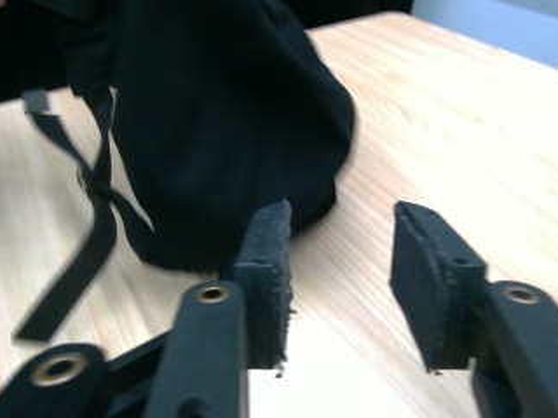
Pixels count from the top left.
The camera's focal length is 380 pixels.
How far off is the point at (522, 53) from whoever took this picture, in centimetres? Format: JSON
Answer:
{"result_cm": 125.2}
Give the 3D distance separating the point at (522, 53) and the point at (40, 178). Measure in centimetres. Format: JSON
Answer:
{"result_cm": 149.9}
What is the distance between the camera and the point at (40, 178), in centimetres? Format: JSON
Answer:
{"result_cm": 29.4}
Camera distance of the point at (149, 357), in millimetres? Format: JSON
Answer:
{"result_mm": 68}
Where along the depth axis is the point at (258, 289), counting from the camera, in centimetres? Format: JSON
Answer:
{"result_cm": 7.6}
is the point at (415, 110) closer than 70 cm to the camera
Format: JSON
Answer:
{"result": true}
